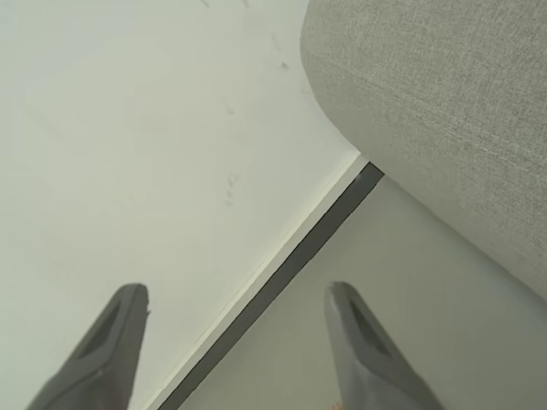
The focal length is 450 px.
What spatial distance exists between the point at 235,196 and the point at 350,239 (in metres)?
0.211

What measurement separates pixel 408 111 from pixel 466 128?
0.059m

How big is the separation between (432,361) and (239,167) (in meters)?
0.394

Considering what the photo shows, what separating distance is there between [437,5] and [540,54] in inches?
3.45

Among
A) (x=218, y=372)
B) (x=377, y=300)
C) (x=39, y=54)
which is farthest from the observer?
(x=218, y=372)

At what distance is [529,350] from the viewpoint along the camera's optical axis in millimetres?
466

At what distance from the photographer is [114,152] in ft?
2.095

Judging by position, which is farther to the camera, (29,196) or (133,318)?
(29,196)

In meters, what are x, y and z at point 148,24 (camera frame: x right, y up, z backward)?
(-0.156, 0.223, -0.585)

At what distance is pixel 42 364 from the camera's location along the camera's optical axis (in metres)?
0.758

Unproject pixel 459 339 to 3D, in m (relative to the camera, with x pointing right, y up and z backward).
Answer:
(0.231, -0.165, -0.533)

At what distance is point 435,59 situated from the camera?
27.6cm

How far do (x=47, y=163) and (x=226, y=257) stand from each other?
31.5 cm

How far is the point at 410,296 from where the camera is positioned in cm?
61.7

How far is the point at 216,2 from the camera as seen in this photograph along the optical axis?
0.596 meters

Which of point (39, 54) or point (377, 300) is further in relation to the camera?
point (377, 300)

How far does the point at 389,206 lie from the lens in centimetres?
73.1

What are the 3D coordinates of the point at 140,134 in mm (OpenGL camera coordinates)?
(-187, 97, -639)

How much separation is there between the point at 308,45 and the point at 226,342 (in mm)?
593

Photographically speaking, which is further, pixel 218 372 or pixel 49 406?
pixel 218 372

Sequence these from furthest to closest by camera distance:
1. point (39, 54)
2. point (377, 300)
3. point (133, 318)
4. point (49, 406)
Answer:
point (377, 300) > point (39, 54) > point (133, 318) > point (49, 406)

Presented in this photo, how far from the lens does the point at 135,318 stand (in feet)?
0.313

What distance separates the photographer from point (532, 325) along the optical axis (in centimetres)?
47.7
